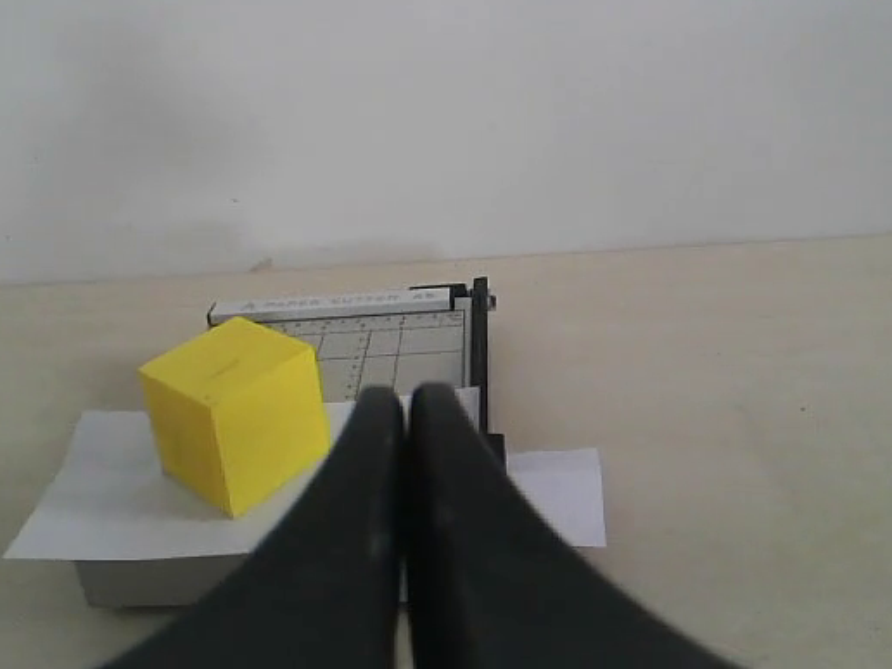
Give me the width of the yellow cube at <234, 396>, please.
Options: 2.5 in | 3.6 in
3.6 in
